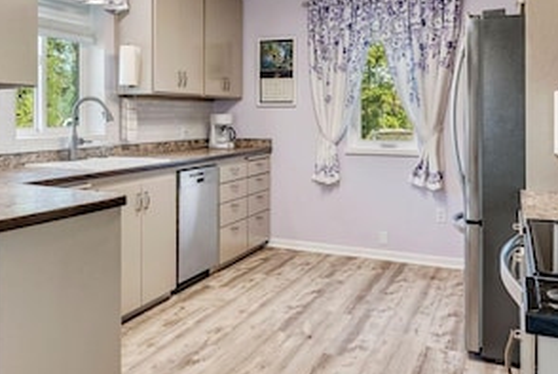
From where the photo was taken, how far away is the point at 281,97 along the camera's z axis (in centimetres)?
532

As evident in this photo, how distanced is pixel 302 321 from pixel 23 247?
2104 mm

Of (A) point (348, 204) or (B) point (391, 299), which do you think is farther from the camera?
(A) point (348, 204)

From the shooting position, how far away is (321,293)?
13.6 ft

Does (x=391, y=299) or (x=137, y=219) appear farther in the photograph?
(x=391, y=299)

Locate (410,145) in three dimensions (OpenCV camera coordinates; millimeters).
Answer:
(1016, -356, 5046)

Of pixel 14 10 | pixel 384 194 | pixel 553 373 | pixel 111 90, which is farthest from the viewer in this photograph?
pixel 384 194

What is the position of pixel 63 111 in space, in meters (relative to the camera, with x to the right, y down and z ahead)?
(-1.46, -0.51, 3.86)

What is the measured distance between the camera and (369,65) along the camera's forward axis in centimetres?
507

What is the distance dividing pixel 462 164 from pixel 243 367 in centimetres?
149

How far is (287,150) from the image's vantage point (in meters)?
5.36

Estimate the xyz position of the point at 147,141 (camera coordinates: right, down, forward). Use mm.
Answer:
(-1028, -354, 4527)

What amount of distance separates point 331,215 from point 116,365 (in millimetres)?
3200

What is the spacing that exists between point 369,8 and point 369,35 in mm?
211

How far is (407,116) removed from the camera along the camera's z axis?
501 cm

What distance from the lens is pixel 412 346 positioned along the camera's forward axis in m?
3.32

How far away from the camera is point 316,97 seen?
5097 mm

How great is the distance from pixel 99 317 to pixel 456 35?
360 centimetres

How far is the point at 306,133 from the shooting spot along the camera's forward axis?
17.3 feet

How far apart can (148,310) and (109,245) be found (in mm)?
1564

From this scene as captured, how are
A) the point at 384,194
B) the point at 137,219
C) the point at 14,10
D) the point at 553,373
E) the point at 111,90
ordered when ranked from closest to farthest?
the point at 553,373 → the point at 14,10 → the point at 137,219 → the point at 111,90 → the point at 384,194

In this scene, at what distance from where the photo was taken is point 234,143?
5358 millimetres

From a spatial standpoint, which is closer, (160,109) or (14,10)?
(14,10)
